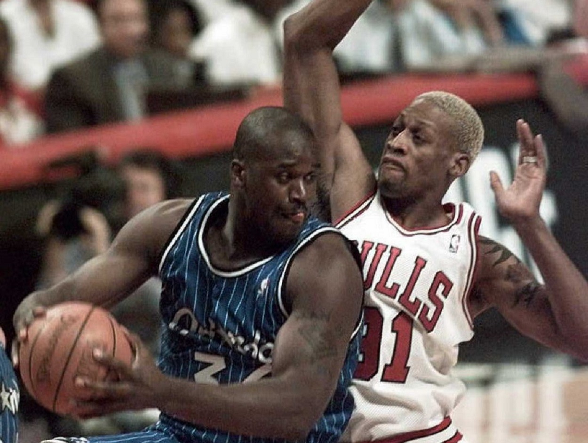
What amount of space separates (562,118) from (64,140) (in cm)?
432

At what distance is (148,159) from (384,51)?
6.34 m

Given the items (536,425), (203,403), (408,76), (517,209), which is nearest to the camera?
(203,403)

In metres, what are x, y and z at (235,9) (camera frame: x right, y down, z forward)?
(-0.45, -1.63, 22.91)

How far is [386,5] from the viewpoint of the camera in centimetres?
2345

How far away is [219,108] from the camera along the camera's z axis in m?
19.8

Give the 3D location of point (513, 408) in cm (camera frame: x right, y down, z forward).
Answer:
(130, 111, 1772)

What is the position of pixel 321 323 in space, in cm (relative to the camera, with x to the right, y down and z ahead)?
(8, 31, 901)

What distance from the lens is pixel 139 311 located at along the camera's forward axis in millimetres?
16734

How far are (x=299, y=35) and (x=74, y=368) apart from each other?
2.28m

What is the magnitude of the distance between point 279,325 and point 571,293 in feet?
4.04

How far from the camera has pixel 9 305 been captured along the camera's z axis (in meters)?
17.3

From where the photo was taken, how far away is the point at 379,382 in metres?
10.1

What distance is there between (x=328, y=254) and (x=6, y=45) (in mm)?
10946

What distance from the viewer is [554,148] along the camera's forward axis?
69.5 feet

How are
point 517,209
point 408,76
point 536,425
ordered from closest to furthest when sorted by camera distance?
point 517,209, point 536,425, point 408,76

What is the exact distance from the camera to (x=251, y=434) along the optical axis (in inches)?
343

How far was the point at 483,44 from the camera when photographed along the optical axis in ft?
80.4

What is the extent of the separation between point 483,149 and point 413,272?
9.77 metres

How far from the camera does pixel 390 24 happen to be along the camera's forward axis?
77.2 feet

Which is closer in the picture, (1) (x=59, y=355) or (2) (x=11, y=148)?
(1) (x=59, y=355)

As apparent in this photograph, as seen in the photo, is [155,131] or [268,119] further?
[155,131]

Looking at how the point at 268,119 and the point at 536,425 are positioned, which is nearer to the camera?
the point at 268,119
